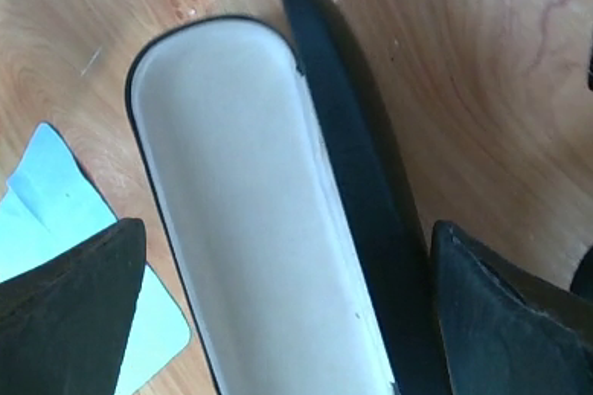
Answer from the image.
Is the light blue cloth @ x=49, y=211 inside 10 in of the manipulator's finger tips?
yes
